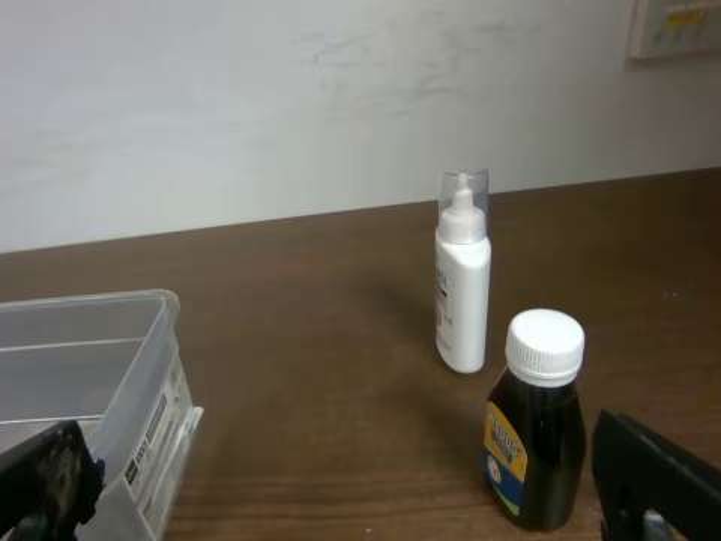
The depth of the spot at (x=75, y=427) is 3 in.
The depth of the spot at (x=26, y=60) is 20 in.
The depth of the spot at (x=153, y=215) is 24 in.
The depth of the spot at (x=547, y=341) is 8 in.
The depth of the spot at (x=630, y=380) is 13 in.
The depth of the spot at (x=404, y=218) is 23 in.
